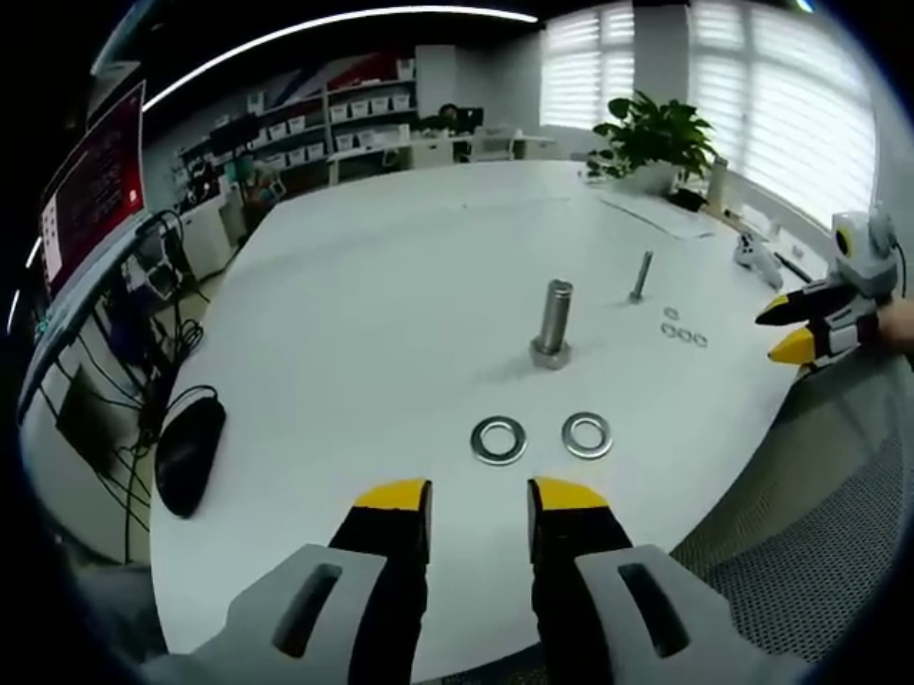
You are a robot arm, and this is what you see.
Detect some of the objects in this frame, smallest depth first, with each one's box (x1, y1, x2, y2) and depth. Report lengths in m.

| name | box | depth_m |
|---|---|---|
| metal washer | [561, 412, 613, 460] | 0.183 |
| metal washer | [470, 415, 527, 465] | 0.196 |
| large metal bolt | [530, 280, 573, 370] | 0.227 |
| green potted plant | [587, 91, 717, 194] | 0.661 |
| white storage bin | [350, 100, 368, 118] | 3.490 |
| white storage bin | [370, 96, 390, 114] | 3.558 |
| white storage bin | [393, 94, 410, 111] | 3.637 |
| white storage bin | [307, 143, 324, 160] | 3.656 |
| white storage bin | [336, 134, 356, 151] | 3.758 |

